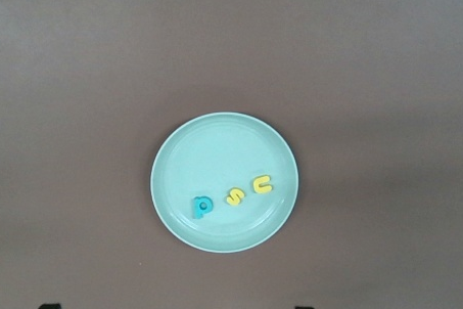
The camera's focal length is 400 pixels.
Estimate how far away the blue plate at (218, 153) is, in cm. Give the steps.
Real size ≈ 19.8 cm
Opposite edges: (150, 182), (297, 182)
Apparent size = 297 - 150 = 147 px
Depth = focal length * real size / apparent size = 400 * 19.8 / 147 = 53.9 cm
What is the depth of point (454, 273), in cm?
59.7
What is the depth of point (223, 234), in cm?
57.1
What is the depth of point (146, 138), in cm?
54.0
